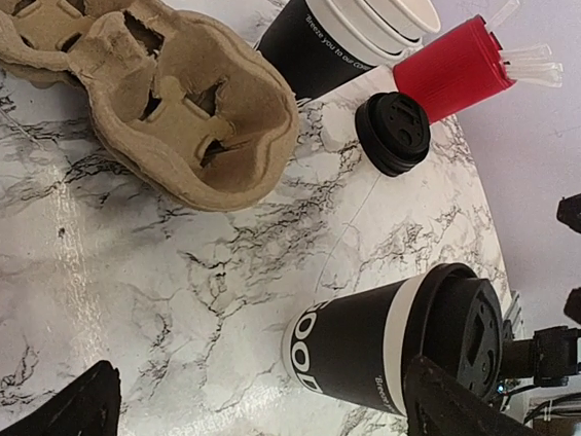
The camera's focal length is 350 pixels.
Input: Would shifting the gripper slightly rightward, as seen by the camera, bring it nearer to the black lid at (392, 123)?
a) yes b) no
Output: a
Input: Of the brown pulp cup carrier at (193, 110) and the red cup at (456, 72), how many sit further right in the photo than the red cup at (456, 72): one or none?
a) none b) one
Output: a
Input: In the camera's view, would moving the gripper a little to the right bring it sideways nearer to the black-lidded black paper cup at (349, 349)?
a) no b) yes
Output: b
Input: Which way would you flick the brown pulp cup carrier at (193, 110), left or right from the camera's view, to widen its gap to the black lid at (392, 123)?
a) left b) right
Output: a
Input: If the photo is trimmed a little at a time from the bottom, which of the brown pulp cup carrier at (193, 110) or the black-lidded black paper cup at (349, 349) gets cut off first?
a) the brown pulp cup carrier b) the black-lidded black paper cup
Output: b
